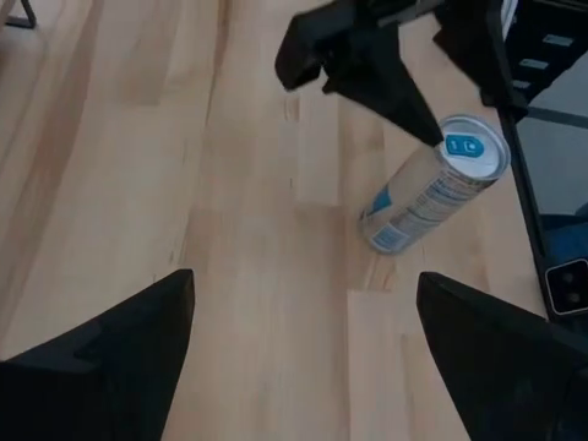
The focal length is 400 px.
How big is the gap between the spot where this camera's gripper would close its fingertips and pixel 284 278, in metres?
0.227

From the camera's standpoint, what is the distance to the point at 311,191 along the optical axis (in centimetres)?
37.7

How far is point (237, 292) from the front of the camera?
320 millimetres

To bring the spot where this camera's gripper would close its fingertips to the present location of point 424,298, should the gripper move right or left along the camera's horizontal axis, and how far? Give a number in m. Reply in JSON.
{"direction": "right", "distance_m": 0.028}

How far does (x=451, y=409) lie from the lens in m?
0.317

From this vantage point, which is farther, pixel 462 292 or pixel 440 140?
pixel 440 140

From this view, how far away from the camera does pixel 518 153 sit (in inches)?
17.92

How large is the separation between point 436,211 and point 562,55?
22.42 inches

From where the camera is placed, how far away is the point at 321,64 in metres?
0.241

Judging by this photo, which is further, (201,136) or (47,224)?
(201,136)

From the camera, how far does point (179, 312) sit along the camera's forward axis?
88 millimetres

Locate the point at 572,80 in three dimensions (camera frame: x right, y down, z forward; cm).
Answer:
(120.3, -60.6, 174.5)

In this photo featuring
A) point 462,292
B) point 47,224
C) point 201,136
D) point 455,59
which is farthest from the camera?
point 201,136

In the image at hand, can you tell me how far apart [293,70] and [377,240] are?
6.62 inches

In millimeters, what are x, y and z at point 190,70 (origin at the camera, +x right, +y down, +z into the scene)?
(-108, -156, 409)

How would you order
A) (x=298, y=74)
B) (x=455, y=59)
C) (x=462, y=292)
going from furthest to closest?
(x=455, y=59)
(x=298, y=74)
(x=462, y=292)

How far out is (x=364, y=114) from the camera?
433 millimetres

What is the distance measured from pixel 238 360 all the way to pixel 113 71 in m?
0.303

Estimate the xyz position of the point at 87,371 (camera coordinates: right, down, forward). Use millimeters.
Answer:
(-29, 21, 54)

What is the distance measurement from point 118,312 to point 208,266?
253mm

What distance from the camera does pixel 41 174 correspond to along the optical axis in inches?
12.84

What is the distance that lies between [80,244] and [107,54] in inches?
8.18

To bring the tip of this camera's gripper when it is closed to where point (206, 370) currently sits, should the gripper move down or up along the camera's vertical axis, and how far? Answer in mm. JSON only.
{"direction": "down", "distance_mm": 91}

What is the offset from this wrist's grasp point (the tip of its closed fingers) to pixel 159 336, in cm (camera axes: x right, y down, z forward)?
(-3.3, 0.3, -3.2)

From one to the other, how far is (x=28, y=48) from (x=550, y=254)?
0.550 m

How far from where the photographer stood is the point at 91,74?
0.381m

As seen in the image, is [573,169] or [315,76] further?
[573,169]
